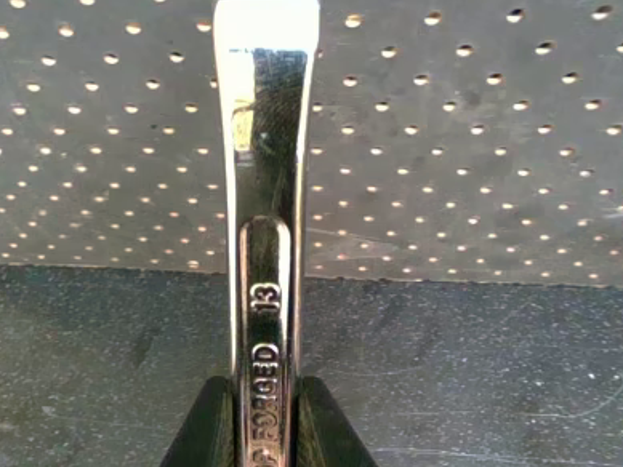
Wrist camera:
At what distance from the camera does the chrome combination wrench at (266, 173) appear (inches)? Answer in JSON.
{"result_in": 2.8}
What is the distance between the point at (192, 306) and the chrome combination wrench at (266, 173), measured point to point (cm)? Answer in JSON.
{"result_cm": 26.3}
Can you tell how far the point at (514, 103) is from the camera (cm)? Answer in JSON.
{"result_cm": 20.5}
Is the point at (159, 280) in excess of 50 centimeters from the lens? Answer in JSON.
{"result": false}
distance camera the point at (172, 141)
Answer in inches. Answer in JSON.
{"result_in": 9.0}
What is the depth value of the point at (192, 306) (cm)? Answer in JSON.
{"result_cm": 32.0}
